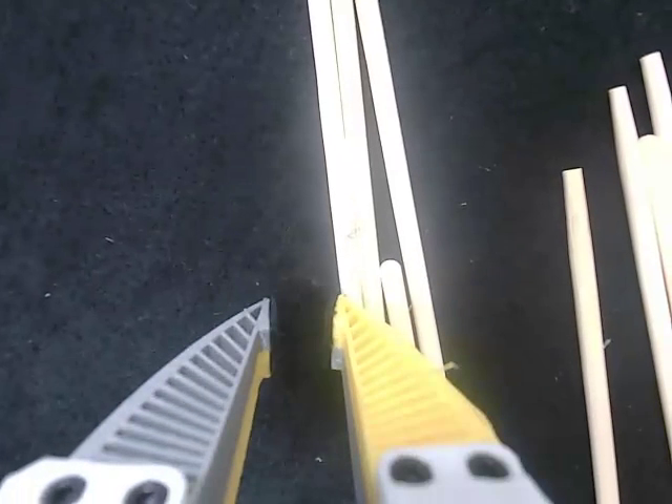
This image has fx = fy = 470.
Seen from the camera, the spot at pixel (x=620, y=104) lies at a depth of 137 millimeters.
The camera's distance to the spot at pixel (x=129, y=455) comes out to 79 millimeters.
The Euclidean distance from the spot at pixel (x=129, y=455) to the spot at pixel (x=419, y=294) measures 85 millimeters.
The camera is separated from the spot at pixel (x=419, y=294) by 137 millimeters.
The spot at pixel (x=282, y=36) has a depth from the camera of 134 millimeters.
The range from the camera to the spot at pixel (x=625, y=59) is 138 millimeters.
